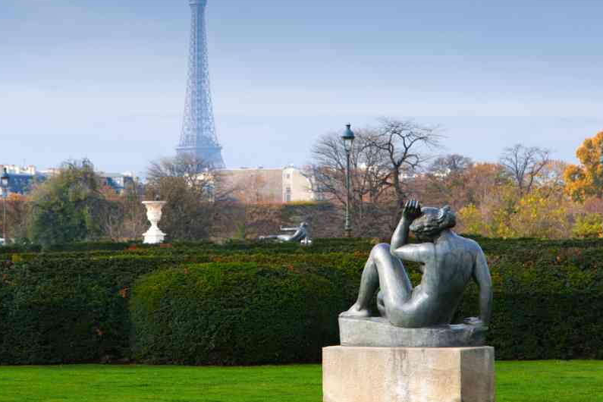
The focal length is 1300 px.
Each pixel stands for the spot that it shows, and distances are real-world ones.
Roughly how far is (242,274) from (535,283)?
4.74 m

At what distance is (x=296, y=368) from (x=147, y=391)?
383 centimetres

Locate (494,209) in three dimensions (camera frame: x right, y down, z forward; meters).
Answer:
(10.91, 0.49, 74.03)

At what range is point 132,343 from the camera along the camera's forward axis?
20024 millimetres

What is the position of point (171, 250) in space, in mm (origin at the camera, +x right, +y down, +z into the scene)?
(-3021, 1157, 30353)

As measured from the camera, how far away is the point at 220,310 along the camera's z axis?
63.1 ft

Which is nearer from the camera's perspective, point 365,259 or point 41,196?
point 365,259

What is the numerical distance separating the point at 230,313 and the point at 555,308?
5.31m

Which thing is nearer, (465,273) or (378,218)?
(465,273)

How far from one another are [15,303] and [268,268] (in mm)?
3949

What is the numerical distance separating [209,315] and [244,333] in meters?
0.58

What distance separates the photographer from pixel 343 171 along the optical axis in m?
77.1

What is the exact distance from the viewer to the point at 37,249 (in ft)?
135

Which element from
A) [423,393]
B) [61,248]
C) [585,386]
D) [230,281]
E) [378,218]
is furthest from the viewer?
[378,218]

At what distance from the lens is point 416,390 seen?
11.4 m

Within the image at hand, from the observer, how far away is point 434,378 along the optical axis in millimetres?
11385

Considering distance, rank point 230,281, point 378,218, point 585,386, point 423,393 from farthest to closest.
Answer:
point 378,218 > point 230,281 > point 585,386 > point 423,393

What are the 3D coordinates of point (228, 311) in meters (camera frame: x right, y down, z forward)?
(-1.07, 1.63, 19.21)

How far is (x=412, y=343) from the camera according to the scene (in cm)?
1162

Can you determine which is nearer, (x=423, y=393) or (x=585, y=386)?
(x=423, y=393)

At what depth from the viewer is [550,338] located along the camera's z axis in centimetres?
2075

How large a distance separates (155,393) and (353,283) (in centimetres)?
644

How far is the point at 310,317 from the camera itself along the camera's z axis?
19.6 meters
